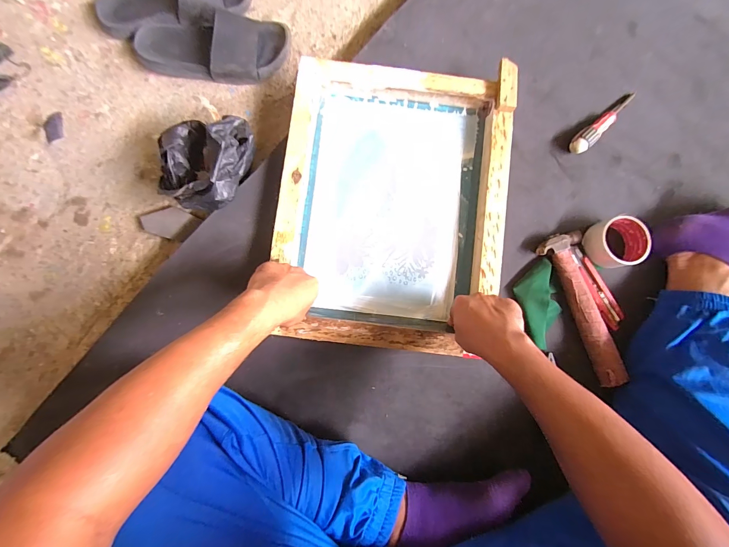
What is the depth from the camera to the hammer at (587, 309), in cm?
54.5
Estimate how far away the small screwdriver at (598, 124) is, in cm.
58.0
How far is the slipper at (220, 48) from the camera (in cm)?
57.5
